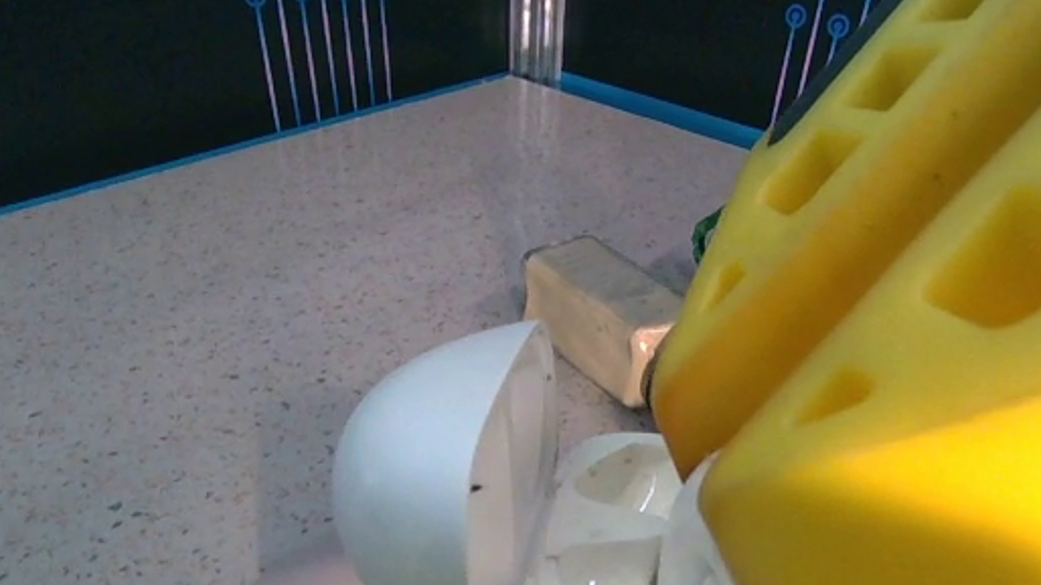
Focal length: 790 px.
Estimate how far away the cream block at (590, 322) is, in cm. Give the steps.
True span ≈ 5.4 cm
Edge pixels: (565, 360), (633, 261)
Span in the image = √((633 − 565)² + (360 − 261)²) = 120 px
Distance = focal length × true span / span in the image = 790 × 5.4 / 120 = 35.5 cm
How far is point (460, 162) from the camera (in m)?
0.549
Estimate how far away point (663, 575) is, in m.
0.063
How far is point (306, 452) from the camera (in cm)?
30.2
